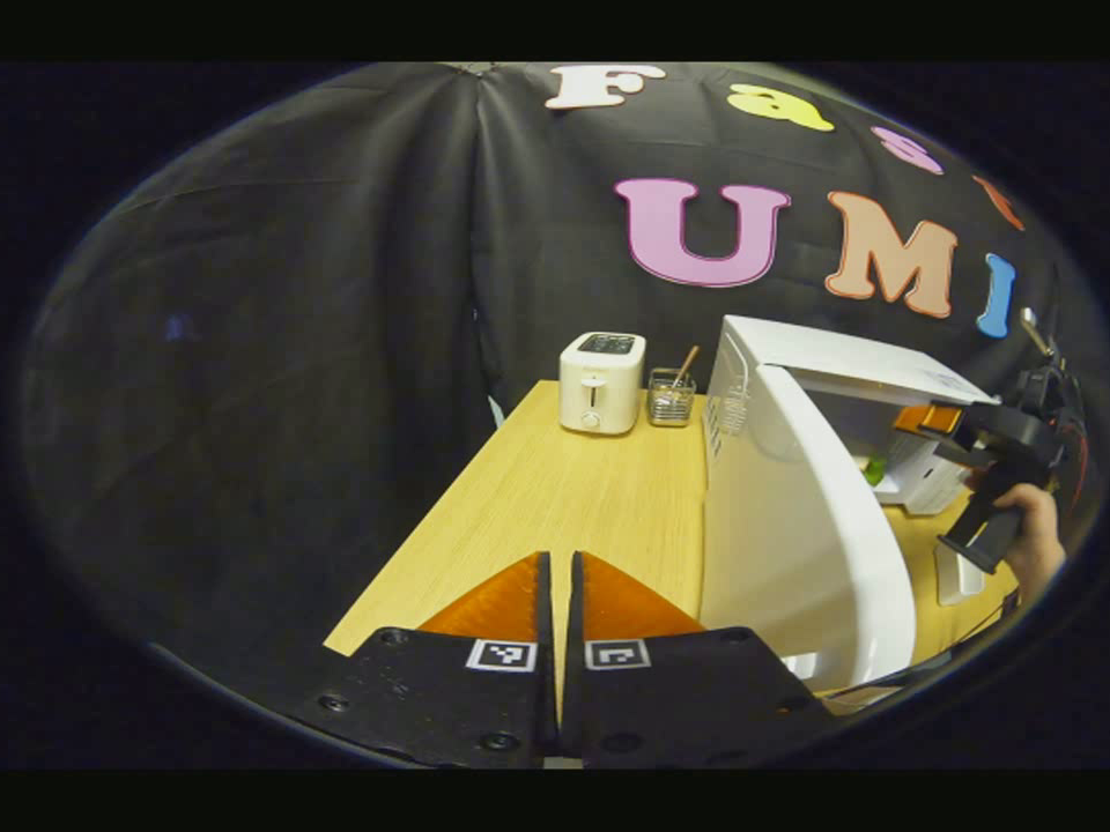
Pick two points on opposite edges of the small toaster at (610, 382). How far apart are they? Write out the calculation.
Actual size: about 12.8 cm
Edge pixels: (560, 379), (641, 385)
Apparent size = sqrt((641 - 560)^2 + (385 - 379)^2) = 81 px
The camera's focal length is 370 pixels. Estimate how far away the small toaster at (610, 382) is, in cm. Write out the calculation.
Distance from the camera = focal length * actual size / apparent size = 370 * 12.8 / 81 = 58.5 cm
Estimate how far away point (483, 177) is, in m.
0.605
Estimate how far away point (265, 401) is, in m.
0.400
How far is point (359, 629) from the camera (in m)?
0.279
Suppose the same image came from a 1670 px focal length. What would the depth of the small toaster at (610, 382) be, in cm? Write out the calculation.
Distance from the camera = focal length * actual size / apparent size = 1670 * 12.8 / 81 = 263.9 cm
